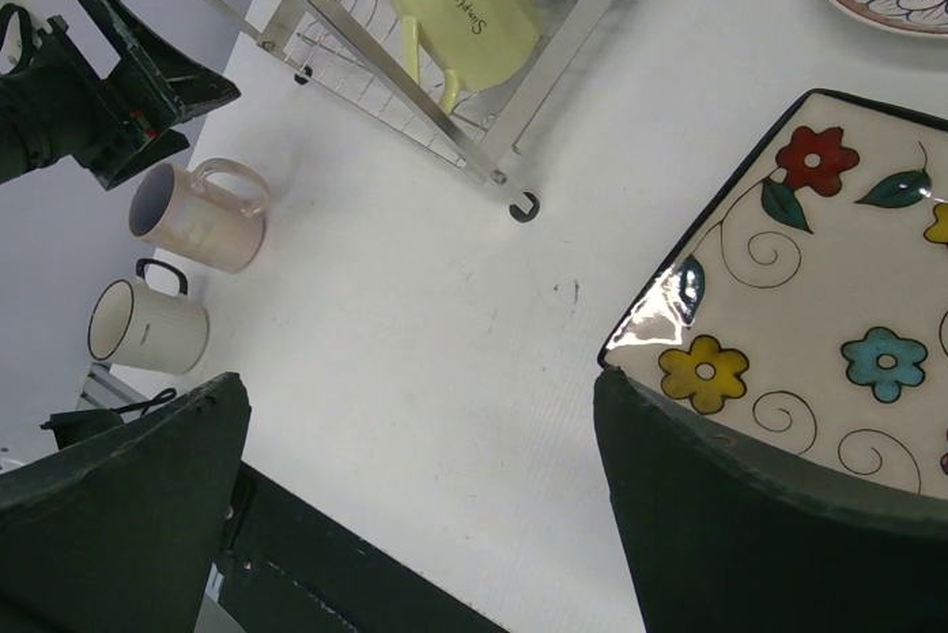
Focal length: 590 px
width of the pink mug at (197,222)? about 5.2 in
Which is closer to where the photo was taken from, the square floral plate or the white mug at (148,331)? the square floral plate
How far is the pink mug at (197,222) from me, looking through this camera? about 23.4 in
